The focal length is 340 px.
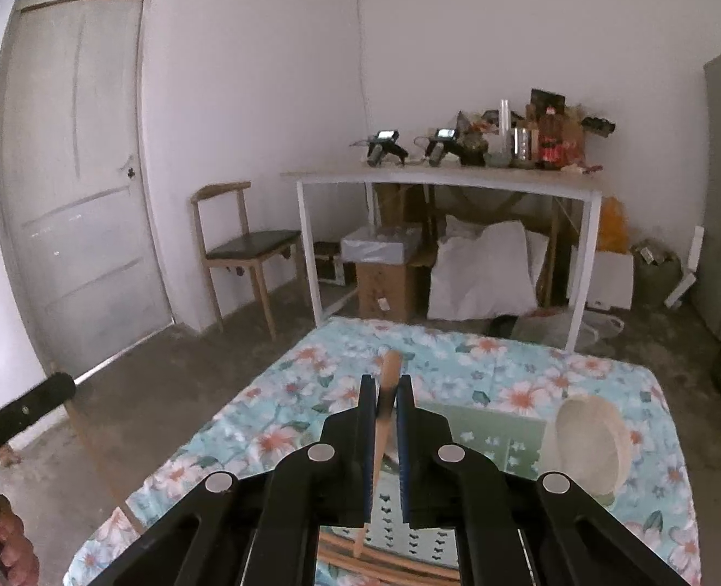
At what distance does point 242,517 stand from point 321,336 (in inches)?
19.54

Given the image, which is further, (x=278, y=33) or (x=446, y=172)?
(x=278, y=33)

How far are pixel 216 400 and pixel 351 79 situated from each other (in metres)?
2.365

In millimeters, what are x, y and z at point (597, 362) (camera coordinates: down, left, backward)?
(99, -339, -386)

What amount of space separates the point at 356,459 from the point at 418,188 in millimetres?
2130

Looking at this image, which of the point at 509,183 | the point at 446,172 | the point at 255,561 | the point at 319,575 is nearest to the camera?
the point at 255,561

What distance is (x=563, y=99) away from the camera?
1338 mm

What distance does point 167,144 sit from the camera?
1.331 meters

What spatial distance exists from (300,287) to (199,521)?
2.035m

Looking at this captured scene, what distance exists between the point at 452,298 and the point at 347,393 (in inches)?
46.67

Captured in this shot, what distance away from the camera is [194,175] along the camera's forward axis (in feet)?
4.922

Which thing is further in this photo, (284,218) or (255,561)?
(284,218)

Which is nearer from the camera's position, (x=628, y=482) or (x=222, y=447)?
(x=628, y=482)

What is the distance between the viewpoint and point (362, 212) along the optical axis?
98.04 inches

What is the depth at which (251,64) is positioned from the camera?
1.557m

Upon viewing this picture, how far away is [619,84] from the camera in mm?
1263

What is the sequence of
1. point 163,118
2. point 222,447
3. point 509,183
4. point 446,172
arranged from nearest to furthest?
1. point 222,447
2. point 509,183
3. point 446,172
4. point 163,118

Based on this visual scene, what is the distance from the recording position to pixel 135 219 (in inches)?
57.59

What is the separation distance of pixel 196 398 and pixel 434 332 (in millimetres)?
1072

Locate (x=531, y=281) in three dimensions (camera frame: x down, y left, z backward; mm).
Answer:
(-60, -804, -1440)

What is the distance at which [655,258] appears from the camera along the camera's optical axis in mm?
1339

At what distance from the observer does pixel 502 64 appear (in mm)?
1659

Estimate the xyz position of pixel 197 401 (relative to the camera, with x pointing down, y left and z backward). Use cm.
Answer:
(41.2, 64.8, -114.8)
